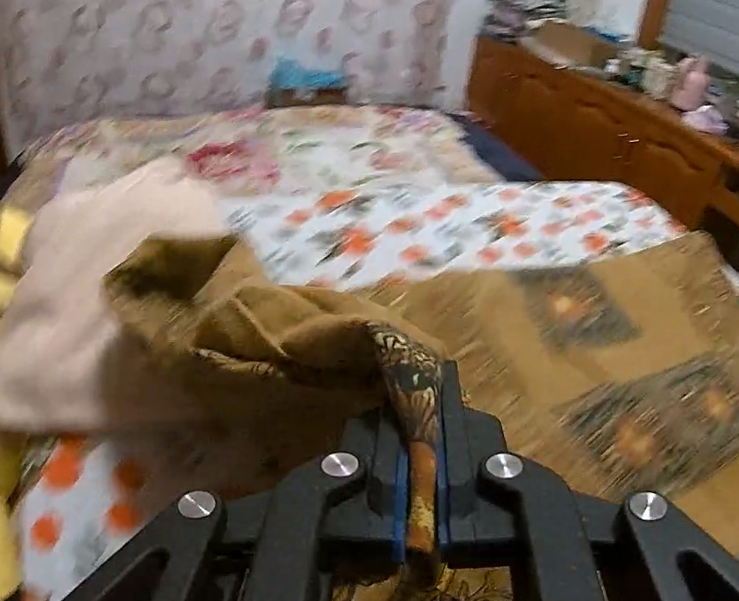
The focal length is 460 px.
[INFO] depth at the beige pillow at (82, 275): 26.0 centimetres
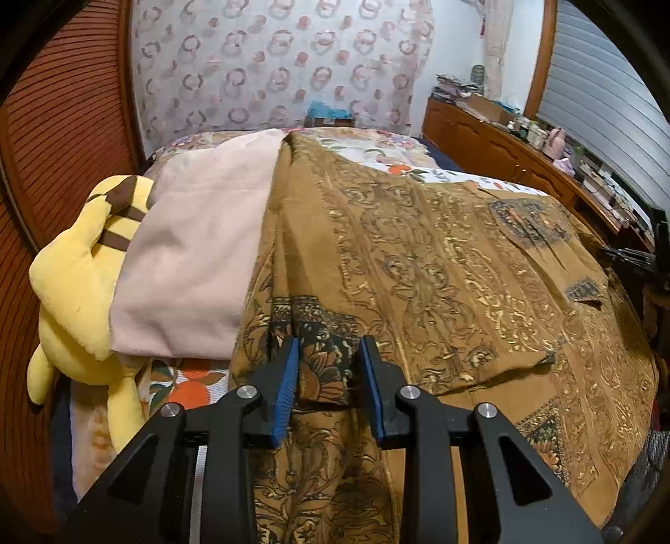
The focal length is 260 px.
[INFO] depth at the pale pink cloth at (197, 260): 13.7 centimetres
